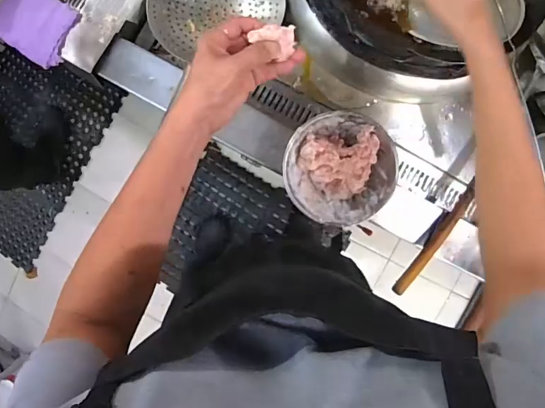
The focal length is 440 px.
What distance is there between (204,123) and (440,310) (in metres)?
1.289

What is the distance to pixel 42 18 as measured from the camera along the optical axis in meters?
0.639

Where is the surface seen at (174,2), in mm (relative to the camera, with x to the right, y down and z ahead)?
(-174, -355, 697)

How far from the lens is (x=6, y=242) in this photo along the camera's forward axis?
4.535 ft

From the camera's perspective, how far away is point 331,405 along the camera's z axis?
25.2cm

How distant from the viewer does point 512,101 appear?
1.278 ft

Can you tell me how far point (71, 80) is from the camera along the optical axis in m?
1.338

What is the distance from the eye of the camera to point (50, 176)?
135.5 centimetres

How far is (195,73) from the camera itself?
431 millimetres

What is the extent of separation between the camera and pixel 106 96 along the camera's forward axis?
1385 mm

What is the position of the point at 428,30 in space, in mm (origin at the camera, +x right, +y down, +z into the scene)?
(231, -245, 566)

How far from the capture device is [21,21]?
2.092 feet

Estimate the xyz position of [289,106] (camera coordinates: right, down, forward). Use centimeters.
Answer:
(3.1, -17.4, 76.0)
